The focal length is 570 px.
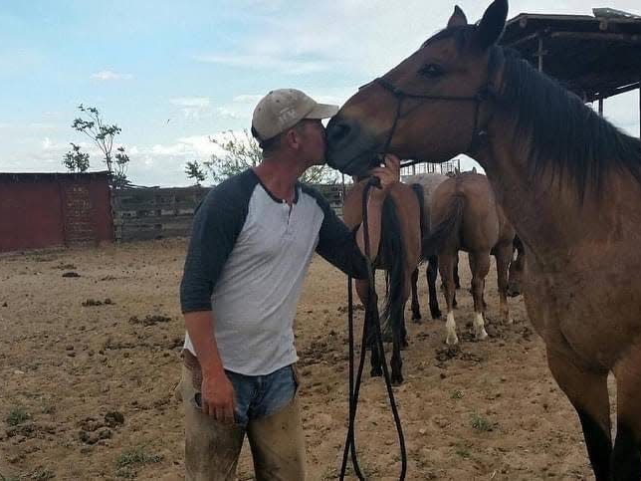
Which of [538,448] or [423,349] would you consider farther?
[423,349]

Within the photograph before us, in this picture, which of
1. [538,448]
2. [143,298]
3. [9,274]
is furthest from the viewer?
[9,274]

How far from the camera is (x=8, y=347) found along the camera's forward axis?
5.73 m

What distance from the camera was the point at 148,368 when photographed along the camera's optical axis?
4995 mm

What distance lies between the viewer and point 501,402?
13.0 ft

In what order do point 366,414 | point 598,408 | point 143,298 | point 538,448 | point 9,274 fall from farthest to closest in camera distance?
point 9,274 → point 143,298 → point 366,414 → point 538,448 → point 598,408

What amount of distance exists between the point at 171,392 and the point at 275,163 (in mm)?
3069

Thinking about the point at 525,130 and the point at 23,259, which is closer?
the point at 525,130

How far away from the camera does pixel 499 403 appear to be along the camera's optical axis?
156 inches

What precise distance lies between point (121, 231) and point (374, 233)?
16058 millimetres

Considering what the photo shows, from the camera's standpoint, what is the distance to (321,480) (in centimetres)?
304

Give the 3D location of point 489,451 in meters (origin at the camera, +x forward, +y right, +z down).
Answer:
(3.25, 0.97, 1.21)

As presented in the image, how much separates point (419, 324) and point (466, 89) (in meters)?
4.85

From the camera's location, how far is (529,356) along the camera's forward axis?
16.3 ft

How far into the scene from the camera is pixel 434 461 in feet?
10.4

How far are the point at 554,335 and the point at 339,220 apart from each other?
0.91m

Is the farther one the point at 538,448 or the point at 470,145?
the point at 538,448

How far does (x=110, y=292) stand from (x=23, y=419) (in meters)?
5.19

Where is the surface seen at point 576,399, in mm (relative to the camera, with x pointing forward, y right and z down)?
(2262, 1024, 636)

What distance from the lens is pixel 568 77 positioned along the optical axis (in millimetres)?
9571

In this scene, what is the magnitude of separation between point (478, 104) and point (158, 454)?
2.68 m

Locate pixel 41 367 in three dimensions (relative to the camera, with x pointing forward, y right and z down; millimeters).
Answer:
(5082, -2501, 1141)

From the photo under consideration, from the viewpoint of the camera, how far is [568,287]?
199 cm
